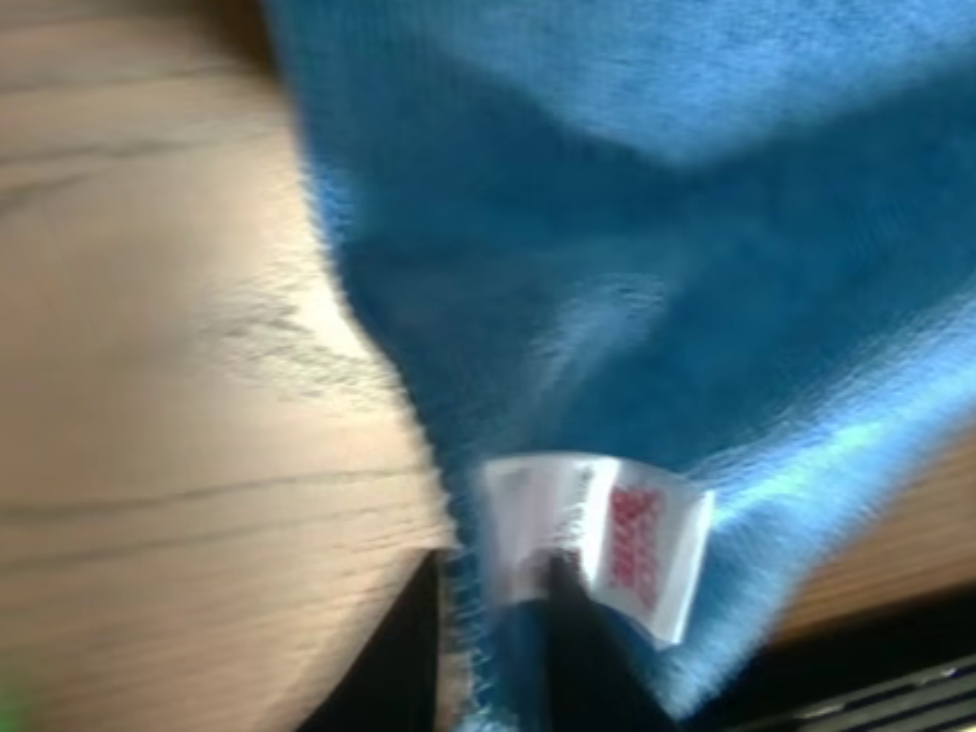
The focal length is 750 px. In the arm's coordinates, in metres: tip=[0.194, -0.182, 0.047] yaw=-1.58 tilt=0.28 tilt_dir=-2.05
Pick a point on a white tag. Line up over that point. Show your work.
White tag: pixel (614, 540)
Where the gripper would land: (404, 326)
Error right in the image ≈ 0.018 m
Error up in the image ≈ 0.004 m
Image right, in the arm's axes = (cos(yaw), sin(yaw)) = (cos(-1.58), sin(-1.58)) = (-0.009, -1.000)
Image up, in the arm's axes = (-sin(yaw), cos(yaw)) = (1.000, -0.009)
Move = error right * image right + error up * image up = 0.018 * (-0.009, -1.000) + 0.004 * (1.000, -0.009) = (0.004, -0.018) m
Goal = tip + move = (0.194, -0.182) + (0.004, -0.018) = (0.198, -0.200) m
Length of the move = sqrt(0.004^2 + (-0.018)^2) = 0.018 m
Lined up already (within 0.02 m)? 0.018 < 0.02, so yes
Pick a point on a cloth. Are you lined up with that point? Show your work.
Cloth: pixel (752, 157)
Where the gripper would land: (404, 326)
Error right in the image ≈ 0.064 m
Error up in the image ≈ 0.033 m
Image right, in the arm's axes = (cos(yaw), sin(yaw)) = (cos(-1.58), sin(-1.58)) = (-0.009, -1.000)
Image up, in the arm's axes = (-sin(yaw), cos(yaw)) = (1.000, -0.009)
Move = error right * image right + error up * image up = 0.064 * (-0.009, -1.000) + 0.033 * (1.000, -0.009) = (0.032, -0.064) m
Goal = tip + move = (0.194, -0.182) + (0.032, -0.064) = (0.226, -0.246) m
Length of the move = sqrt(0.032^2 + (-0.064)^2) = 0.072 m
Lined up (within 0.02 m)? 0.072 >= 0.02, so no
